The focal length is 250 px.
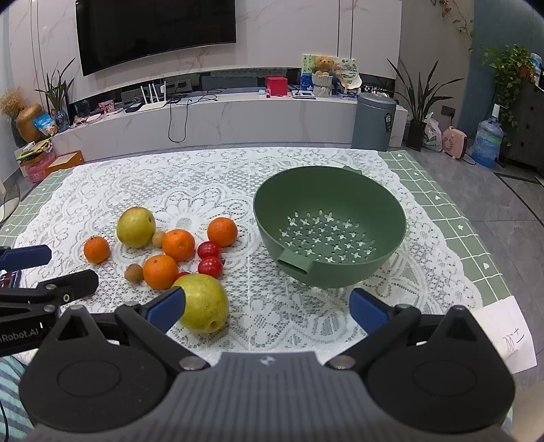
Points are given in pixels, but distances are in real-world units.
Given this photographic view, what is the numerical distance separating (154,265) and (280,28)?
5.790 ft

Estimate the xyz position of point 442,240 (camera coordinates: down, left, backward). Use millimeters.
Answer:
(20, -306, -369)

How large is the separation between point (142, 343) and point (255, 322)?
229 mm

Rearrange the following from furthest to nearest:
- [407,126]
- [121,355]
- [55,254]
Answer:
1. [407,126]
2. [55,254]
3. [121,355]

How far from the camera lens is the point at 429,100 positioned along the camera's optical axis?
1.41 metres

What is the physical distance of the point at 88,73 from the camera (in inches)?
51.38

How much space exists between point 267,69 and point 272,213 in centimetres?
164.9

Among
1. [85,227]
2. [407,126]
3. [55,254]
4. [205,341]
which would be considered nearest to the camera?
[205,341]

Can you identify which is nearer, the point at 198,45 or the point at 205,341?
the point at 205,341

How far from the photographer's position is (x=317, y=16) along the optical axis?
49.66 inches

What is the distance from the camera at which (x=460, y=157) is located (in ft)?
5.19

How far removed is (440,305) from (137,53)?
2029 mm

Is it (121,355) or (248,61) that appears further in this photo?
(248,61)

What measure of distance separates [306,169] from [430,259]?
0.796 ft

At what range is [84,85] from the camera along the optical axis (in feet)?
4.72

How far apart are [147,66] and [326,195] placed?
1833 millimetres

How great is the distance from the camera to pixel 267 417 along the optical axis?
3.7cm

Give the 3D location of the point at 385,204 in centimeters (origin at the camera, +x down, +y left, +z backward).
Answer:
(-3.6, -16.7, -33.7)

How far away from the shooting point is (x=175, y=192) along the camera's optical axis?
0.48m

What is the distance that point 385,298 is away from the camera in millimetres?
297

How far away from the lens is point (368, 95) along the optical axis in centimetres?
133.4

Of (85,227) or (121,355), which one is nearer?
(121,355)

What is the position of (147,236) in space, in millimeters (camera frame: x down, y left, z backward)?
(10, 179, -349)
